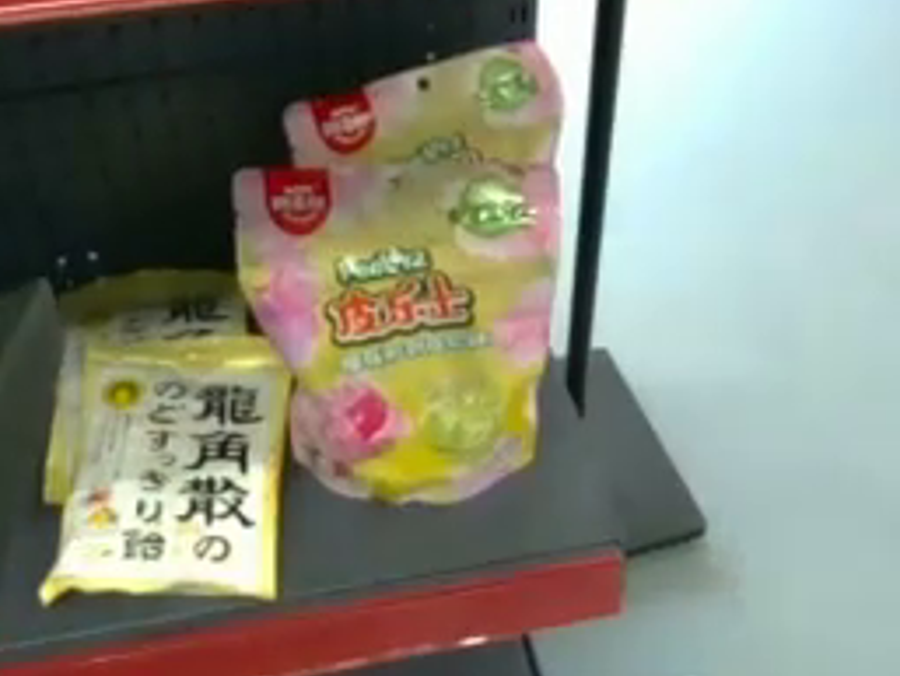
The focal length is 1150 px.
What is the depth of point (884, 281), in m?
1.608
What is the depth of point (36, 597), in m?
0.655
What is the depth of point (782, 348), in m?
1.517
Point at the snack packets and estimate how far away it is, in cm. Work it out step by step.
Position in the image: (183, 450)
Edges: (79, 467), (282, 481)
Apparent size = √((282 − 79)² + (481 − 467)²) = 203 px
Actual size ≈ 12.2 cm
Distance = focal length × actual size ÷ apparent size = 1150 × 12.2 ÷ 203 = 69.1 cm
